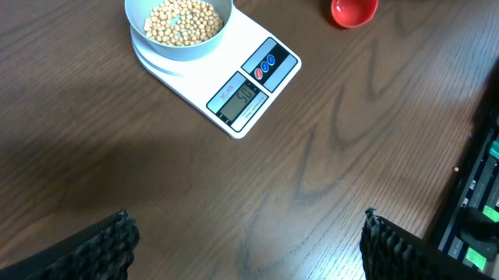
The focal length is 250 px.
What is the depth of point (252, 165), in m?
0.33
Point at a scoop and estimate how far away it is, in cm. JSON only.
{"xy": [361, 14], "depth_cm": 38.9}
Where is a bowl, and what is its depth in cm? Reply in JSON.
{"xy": [205, 47], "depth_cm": 29.3}
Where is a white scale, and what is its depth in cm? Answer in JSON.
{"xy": [215, 81], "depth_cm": 33.1}
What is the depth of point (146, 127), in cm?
32.6
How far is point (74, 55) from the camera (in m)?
0.34
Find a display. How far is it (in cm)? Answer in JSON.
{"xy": [242, 98], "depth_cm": 33.4}
